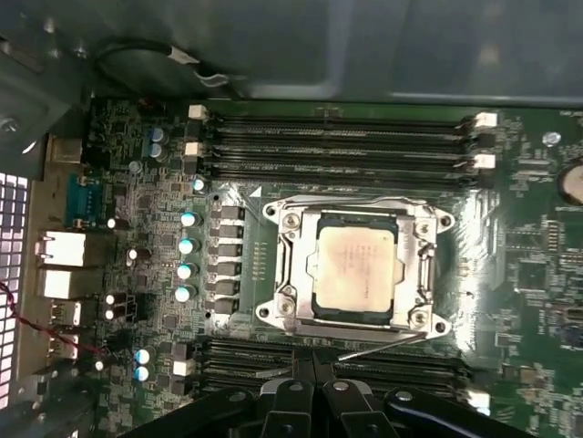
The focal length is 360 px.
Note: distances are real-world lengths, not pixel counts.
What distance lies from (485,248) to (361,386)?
4.50 inches

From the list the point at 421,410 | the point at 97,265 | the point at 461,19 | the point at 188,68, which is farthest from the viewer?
the point at 97,265

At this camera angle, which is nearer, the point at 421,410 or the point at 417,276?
the point at 421,410

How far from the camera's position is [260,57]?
168 mm

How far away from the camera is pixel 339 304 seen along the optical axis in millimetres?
190

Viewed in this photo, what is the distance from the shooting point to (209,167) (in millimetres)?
196

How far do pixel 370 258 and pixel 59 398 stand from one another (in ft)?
0.608

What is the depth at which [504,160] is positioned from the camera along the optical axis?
0.192 m

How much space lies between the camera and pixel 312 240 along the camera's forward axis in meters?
0.194

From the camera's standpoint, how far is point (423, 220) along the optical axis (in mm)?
190

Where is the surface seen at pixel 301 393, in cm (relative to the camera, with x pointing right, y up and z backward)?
(0.3, -5.1, -10.8)

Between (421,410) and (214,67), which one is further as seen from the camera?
(214,67)

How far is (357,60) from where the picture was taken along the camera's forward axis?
0.529ft

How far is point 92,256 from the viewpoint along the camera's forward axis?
7.53 inches

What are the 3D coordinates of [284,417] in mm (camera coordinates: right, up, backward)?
(-1, -50, -93)

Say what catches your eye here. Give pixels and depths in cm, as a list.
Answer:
- cpu [355,270]: 18.9 cm

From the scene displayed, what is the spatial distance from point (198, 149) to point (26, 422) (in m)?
0.162

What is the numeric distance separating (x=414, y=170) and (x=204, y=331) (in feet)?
0.482
